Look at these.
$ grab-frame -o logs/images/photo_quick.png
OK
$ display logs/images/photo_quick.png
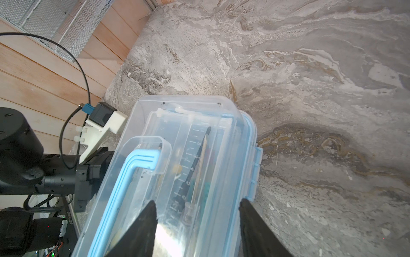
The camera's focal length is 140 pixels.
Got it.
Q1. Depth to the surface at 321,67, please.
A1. Roughly 20.9 cm.

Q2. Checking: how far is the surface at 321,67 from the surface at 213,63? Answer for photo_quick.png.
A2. Somewhere around 19.1 cm.

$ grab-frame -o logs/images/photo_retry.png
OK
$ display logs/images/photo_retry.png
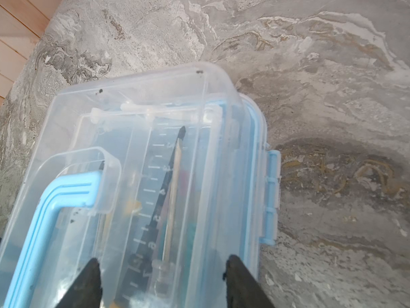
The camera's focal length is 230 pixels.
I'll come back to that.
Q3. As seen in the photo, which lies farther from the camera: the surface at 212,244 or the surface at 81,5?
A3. the surface at 81,5

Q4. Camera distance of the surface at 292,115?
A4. Roughly 22.0 cm from the viewpoint.

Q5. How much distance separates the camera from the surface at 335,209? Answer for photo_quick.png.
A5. It's about 15.3 cm away.

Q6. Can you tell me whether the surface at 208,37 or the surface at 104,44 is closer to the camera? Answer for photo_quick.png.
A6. I'd say the surface at 208,37.

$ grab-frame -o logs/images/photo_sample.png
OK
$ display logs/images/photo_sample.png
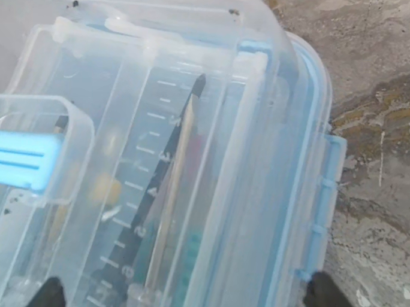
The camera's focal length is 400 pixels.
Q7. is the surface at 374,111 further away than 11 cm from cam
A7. Yes.

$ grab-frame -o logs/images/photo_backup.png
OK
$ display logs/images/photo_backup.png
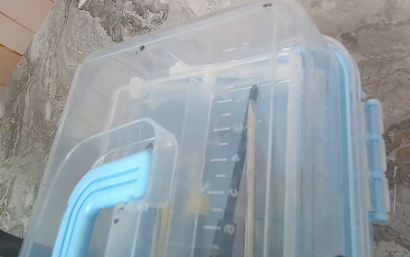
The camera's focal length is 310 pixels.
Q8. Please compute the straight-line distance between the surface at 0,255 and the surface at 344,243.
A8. Around 18.9 cm, point to point.

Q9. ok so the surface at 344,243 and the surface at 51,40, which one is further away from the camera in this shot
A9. The surface at 51,40, it's more distant.

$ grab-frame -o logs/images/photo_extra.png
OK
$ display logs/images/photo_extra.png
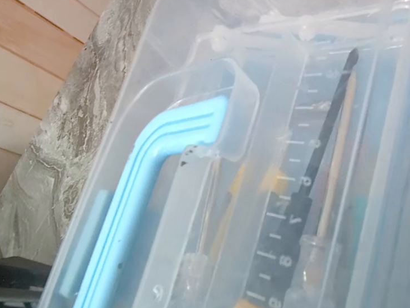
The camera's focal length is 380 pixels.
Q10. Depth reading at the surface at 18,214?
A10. That's 55.3 cm.

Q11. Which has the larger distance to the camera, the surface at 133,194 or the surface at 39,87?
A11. Probably the surface at 39,87.

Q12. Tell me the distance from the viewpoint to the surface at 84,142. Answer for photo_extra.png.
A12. Close to 49.5 cm.

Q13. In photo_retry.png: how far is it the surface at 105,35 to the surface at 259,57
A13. Just about 28.4 cm.

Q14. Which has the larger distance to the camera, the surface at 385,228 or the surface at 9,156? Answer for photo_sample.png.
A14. My answer is the surface at 385,228.

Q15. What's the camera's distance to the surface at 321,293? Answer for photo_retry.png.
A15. 17.7 cm, roughly.

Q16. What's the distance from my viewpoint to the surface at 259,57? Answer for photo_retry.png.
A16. It's about 24.9 cm away.

